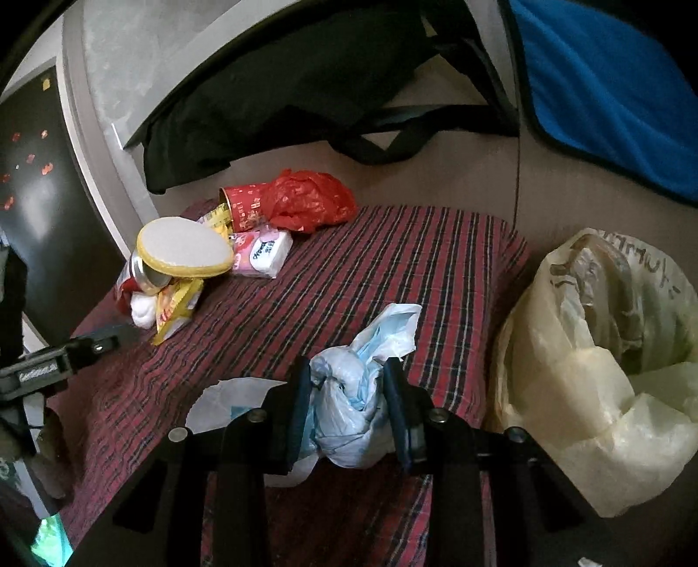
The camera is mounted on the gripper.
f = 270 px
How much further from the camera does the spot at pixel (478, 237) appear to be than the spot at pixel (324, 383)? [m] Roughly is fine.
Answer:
0.13 m.
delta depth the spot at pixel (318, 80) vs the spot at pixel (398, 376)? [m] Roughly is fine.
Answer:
0.12 m.
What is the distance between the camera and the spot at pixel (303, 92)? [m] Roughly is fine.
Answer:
0.23 m.
